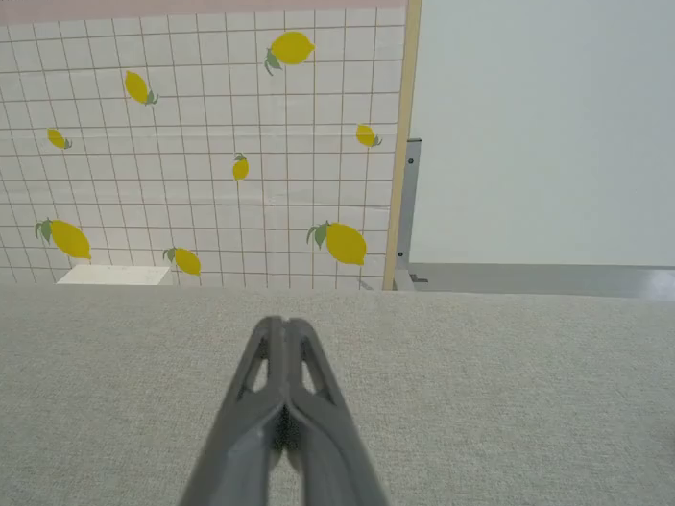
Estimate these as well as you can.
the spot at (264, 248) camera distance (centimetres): 96.8
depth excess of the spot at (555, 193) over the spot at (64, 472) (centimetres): 86.5
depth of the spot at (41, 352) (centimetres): 33.7
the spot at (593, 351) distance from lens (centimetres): 37.8
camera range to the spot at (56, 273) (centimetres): 99.2
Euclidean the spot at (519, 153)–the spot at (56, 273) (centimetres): 103.7
